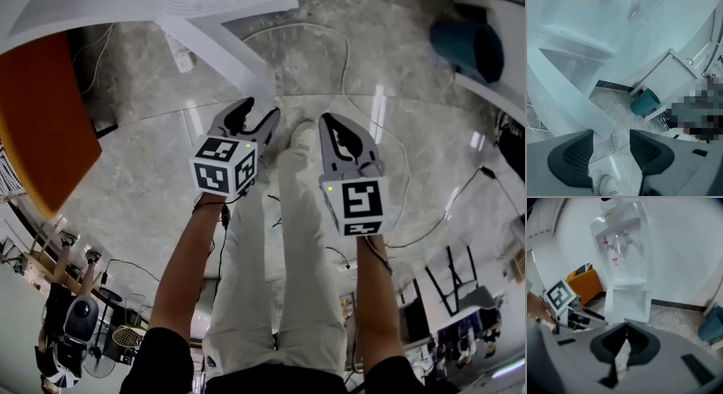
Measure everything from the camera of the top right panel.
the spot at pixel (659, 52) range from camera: 0.730 m
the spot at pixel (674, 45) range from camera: 0.716 m
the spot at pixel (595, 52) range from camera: 0.179 m
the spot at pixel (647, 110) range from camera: 0.852 m
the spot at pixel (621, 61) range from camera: 0.631 m
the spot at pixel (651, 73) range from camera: 0.954 m
